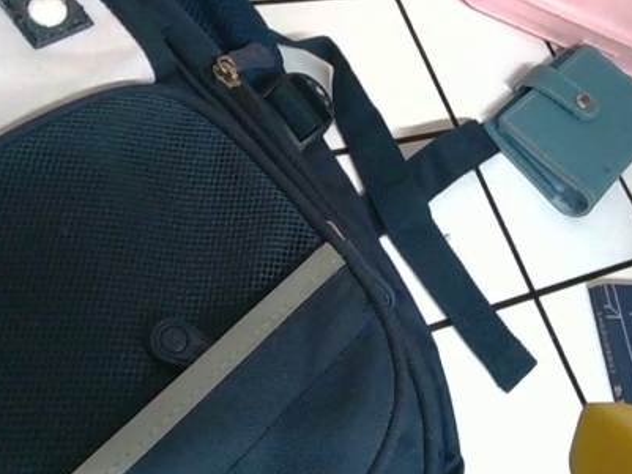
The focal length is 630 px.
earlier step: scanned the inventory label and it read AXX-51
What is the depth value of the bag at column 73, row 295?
18.6 centimeters
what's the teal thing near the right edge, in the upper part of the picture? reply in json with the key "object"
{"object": "wallet"}
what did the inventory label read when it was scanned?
the inventory label read AXX-51.
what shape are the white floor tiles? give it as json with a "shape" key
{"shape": "square"}
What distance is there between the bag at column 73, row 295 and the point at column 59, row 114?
6.2 centimeters
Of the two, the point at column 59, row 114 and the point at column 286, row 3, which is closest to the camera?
The point at column 59, row 114
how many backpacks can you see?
there's one backpack.
